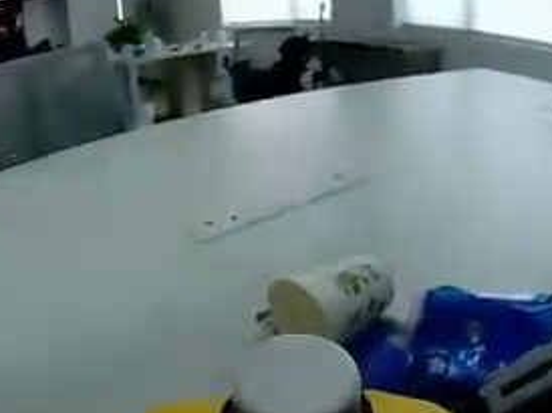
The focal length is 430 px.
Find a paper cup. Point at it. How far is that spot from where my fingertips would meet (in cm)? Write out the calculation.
Where the fingertips would meet: pixel (275, 383), depth ≈ 12.4 cm
Paper cup: pixel (333, 301), depth ≈ 29.3 cm
Forward = object depth − fingertip depth = 29.3 − 12.4 = 16.9 cm
Right of the fingertips ≈ 3.7 cm
Down from the fingertips ≈ 0.7 cm
Distance = √(forward² + right² + down²) = √(16.9² + 3.7² + 0.7²) = 17.3 cm
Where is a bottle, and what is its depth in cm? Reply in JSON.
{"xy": [297, 397], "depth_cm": 10.1}
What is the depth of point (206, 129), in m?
0.956
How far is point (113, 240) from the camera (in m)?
0.516
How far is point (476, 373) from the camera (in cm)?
26.3
